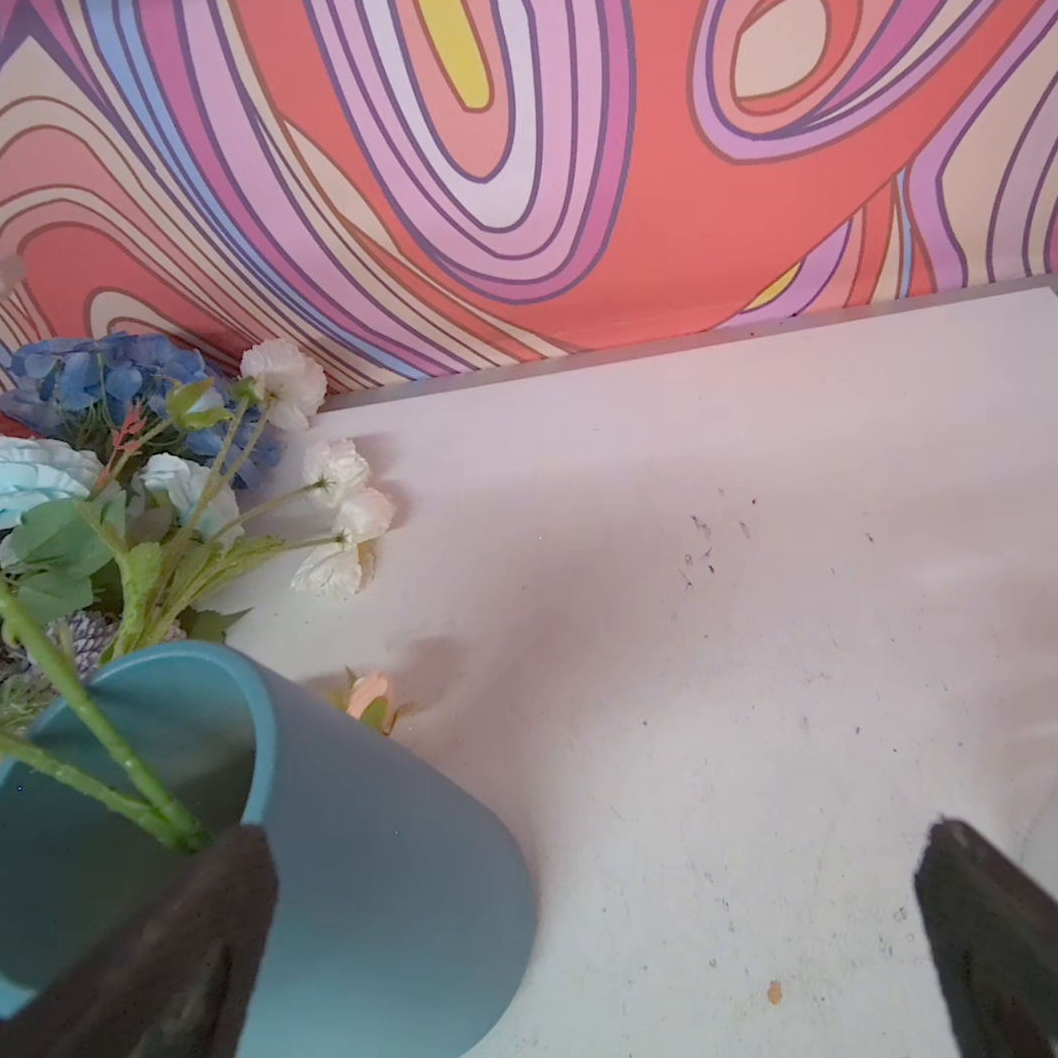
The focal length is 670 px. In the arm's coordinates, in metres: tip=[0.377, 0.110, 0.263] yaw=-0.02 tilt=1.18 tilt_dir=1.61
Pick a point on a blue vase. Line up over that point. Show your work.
Blue vase: at (297, 866)
Spot straight below the gripper: (672, 1011)
Gap right in the image ≈ -0.071 m
Gap up in the image ≈ 0.013 m
Image right, in the arm's axes = (cos(yaw), sin(yaw)) = (cos(-0.02), sin(-0.02)) = (1.000, -0.020)
Image up, in the arm's axes = (-sin(yaw), cos(yaw)) = (0.020, 1.000)
Move = gap right × image right + gap up × image up = -0.071 × (1.000, -0.020) + 0.013 × (0.020, 1.000) = (-0.071, 0.014) m
New position = tip + move = (0.377, 0.110) + (-0.071, 0.014) = (0.306, 0.124) m
Distance to move = √((-0.071)² + 0.014²) = 0.072 m
Lined up before moving (within 0.02 m)? 0.072 ≥ 0.02, so no
